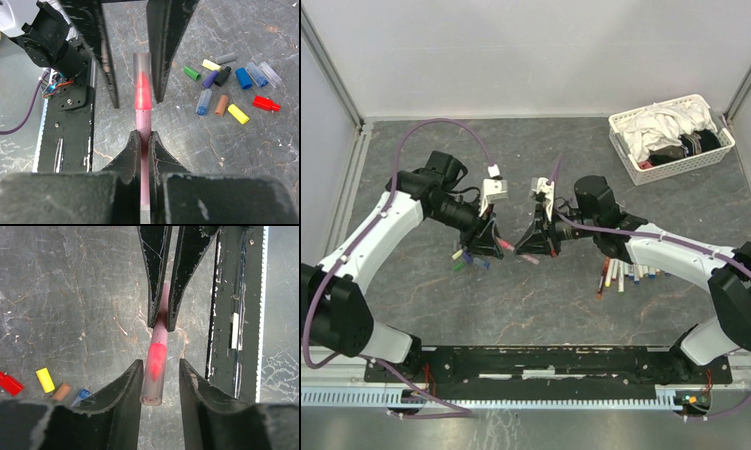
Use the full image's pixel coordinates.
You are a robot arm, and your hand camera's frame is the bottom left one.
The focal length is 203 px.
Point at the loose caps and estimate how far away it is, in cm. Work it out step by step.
Location: (45, 380)
Opposite edges: (40, 369), (51, 391)
Span in pixels = √((51 - 40)² + (391 - 369)²) = 25 px
Physical span ≈ 3.1 cm
Distance from the camera = focal length · physical span / span in pixels = 203 · 3.1 / 25 = 25.2 cm
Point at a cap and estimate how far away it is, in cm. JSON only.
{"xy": [154, 380], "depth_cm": 11.6}
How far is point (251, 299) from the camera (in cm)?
40.9
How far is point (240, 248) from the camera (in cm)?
40.7
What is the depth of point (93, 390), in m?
0.28
